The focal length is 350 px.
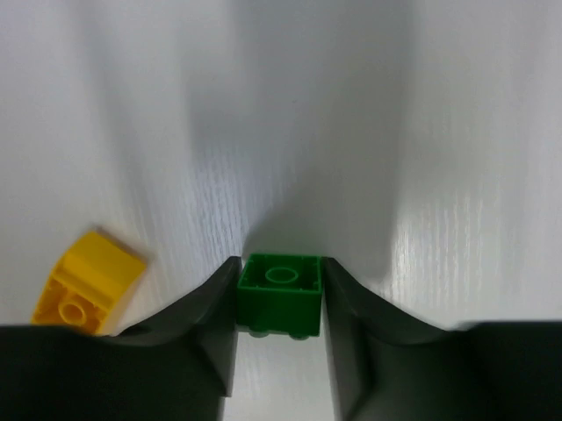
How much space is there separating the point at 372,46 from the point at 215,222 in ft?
0.307

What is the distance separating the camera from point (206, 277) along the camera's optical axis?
162mm

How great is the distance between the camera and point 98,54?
0.449 ft

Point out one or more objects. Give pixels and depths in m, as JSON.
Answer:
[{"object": "yellow sloped studded plastic brick", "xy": [89, 282], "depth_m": 0.149}]

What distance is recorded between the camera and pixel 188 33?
5.10 inches

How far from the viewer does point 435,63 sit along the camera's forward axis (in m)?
0.121

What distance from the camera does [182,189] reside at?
150mm

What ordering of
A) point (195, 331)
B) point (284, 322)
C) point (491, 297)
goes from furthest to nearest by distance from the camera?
point (491, 297) → point (284, 322) → point (195, 331)

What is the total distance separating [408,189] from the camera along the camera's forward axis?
13.5 cm

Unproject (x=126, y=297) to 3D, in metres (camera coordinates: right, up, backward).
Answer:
(-0.075, -0.039, -0.160)

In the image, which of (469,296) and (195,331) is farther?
(469,296)

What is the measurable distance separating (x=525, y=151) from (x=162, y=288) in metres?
0.165

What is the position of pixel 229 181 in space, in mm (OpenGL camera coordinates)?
(-24, 14, -145)

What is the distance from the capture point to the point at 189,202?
0.151 metres

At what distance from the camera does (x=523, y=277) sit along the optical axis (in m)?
0.139

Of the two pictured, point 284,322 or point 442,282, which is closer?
point 284,322

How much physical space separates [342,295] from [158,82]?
108mm

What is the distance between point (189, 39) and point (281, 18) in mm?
36
